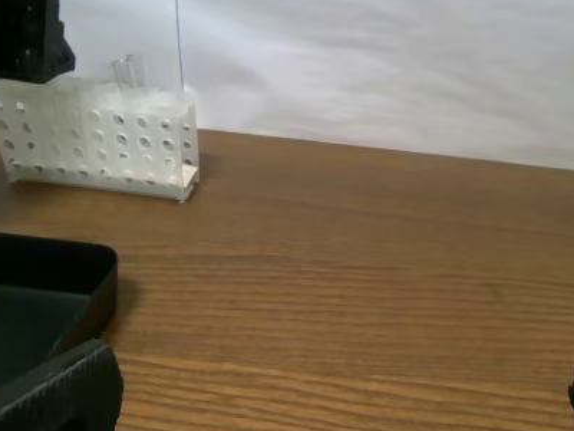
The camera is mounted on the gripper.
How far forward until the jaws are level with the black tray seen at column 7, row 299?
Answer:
roughly 19.0 cm
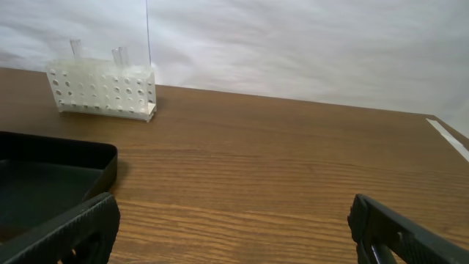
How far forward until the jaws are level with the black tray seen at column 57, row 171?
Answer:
roughly 19.1 cm
